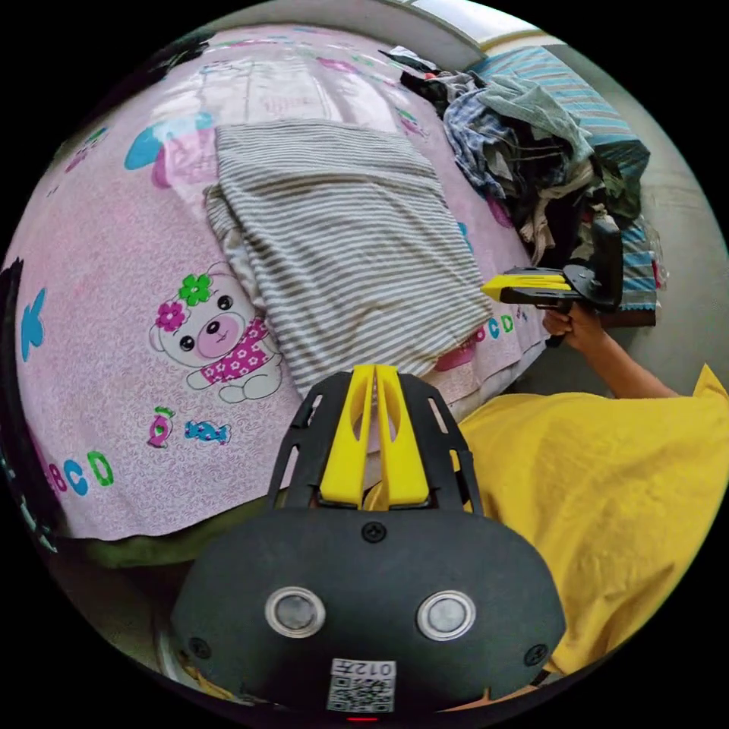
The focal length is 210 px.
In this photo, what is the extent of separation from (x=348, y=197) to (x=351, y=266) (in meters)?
0.100

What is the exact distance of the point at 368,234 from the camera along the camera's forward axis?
23.5 centimetres

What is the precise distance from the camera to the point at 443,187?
13.63 inches

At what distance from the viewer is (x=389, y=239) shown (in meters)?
0.248

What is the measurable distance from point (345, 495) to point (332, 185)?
308mm

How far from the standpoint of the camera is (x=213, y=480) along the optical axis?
18.5 centimetres

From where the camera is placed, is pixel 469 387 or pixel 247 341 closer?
pixel 247 341

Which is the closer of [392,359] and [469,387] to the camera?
[392,359]

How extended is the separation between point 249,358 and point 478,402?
404 mm

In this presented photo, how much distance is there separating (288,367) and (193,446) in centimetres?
14.1

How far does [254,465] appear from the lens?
210 millimetres

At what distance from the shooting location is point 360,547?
43 mm

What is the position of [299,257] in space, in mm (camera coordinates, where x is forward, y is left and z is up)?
(207, 72, 121)

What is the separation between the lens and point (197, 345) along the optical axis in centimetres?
18.2

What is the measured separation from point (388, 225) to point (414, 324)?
0.138 meters

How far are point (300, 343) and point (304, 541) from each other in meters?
0.191

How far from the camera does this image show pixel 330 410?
0.092m

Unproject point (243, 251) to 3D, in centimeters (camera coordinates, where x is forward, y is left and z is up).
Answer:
(18.8, 13.2, 12.8)

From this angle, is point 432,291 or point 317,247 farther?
point 432,291

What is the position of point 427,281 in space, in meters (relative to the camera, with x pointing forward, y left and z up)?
(0.280, -0.086, 0.125)

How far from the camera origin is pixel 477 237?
404 mm
